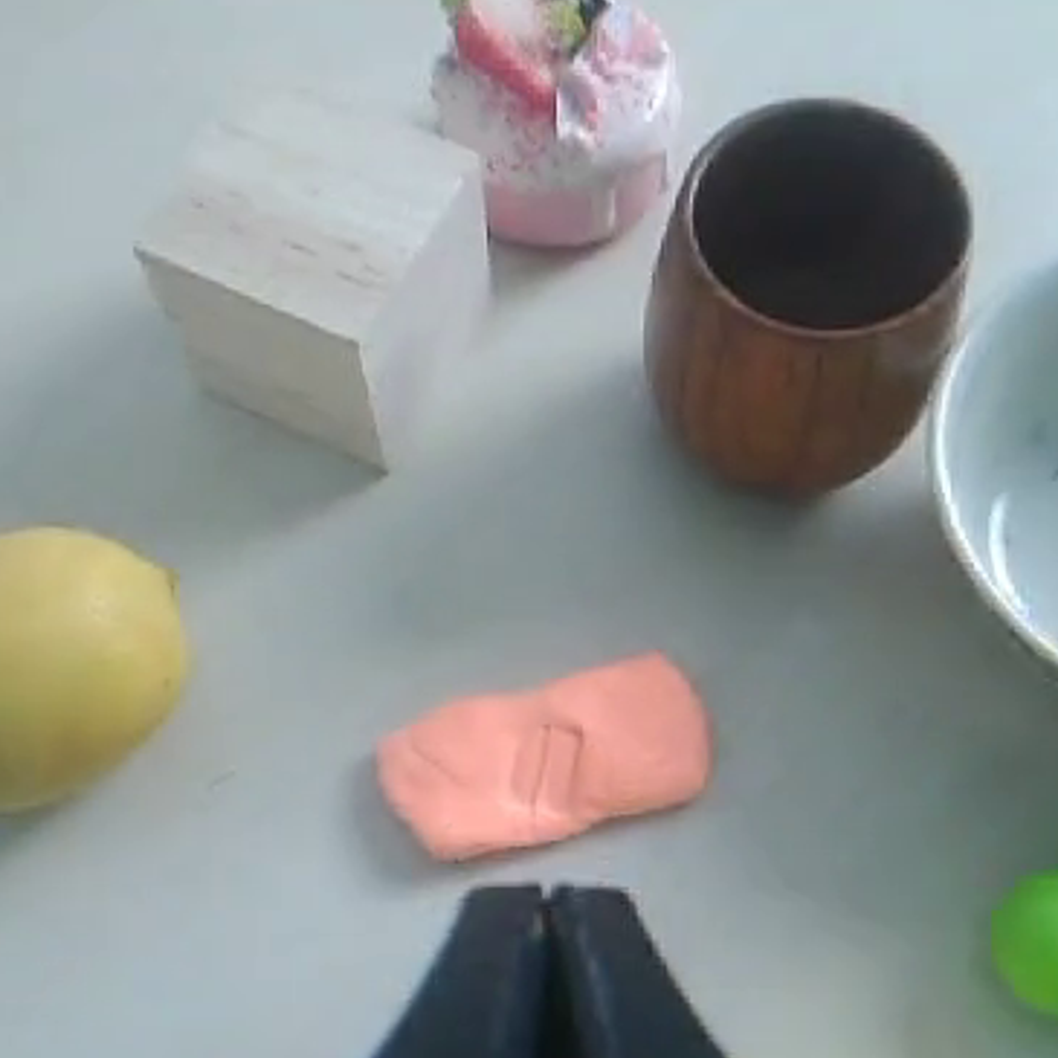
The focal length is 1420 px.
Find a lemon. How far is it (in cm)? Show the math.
Location: (33, 656)
Edges: (30, 529), (30, 807)
Span in pixels = 807 - 529 = 278 px
Physical span ~ 6.2 cm
Distance from the camera = focal length * physical span / span in pixels = 1420 * 6.2 / 278 = 31.7 cm
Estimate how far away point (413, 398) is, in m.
0.371
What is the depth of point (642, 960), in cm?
10.1
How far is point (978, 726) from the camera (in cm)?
35.2
